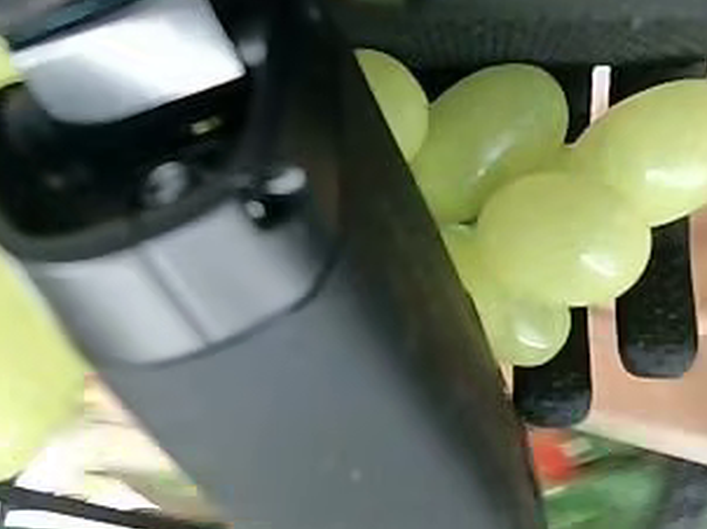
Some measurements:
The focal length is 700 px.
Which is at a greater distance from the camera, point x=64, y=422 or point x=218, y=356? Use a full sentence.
For point x=64, y=422 versus point x=218, y=356, the deeper object is point x=64, y=422.
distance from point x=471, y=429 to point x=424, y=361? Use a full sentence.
The estimated distance from point x=424, y=361 to point x=471, y=429 is 15 mm.
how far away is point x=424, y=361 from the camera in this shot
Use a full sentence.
Looking through the camera, point x=424, y=361 is about 74 mm away.
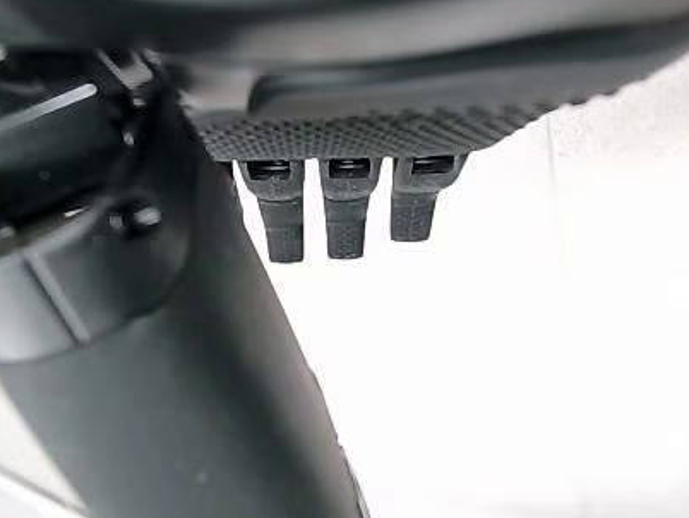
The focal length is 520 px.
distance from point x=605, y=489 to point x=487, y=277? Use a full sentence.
The estimated distance from point x=487, y=277 to point x=605, y=489 is 296 mm.
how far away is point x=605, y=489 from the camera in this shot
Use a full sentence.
Looking through the camera, point x=605, y=489 is about 640 mm away.
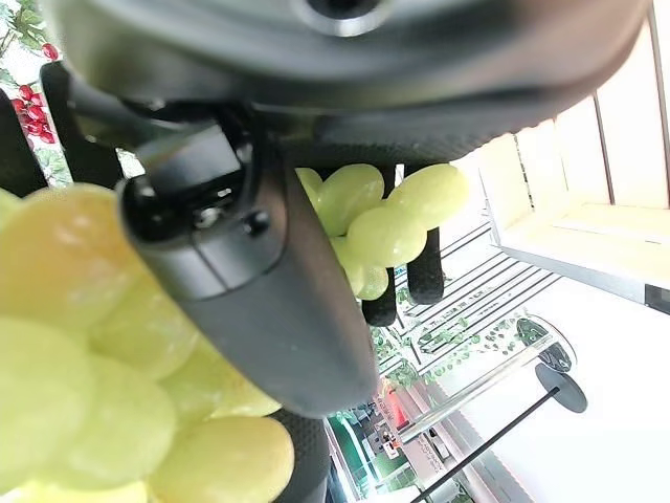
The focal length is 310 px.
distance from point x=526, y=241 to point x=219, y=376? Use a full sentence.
The estimated distance from point x=219, y=376 to point x=526, y=241 is 480 mm.
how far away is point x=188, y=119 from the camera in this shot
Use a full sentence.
Looking through the camera, point x=188, y=119 is about 52 mm away.
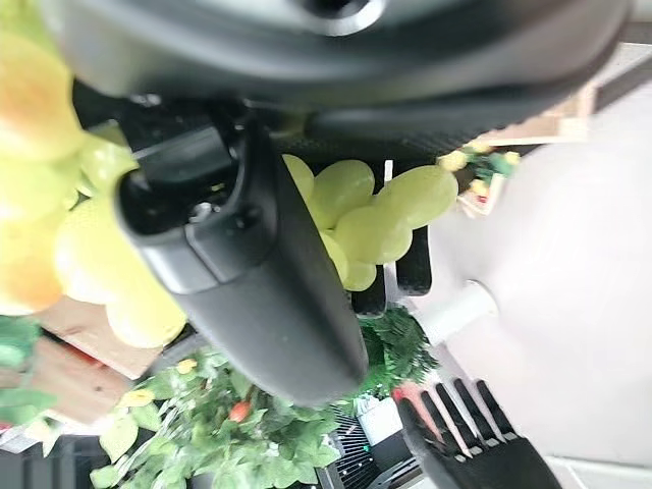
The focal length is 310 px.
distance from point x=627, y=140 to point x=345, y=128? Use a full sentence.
The estimated distance from point x=345, y=128 to point x=627, y=140 is 1046 mm.
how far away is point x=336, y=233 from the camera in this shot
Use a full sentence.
Looking through the camera, point x=336, y=233 is about 118 mm away.
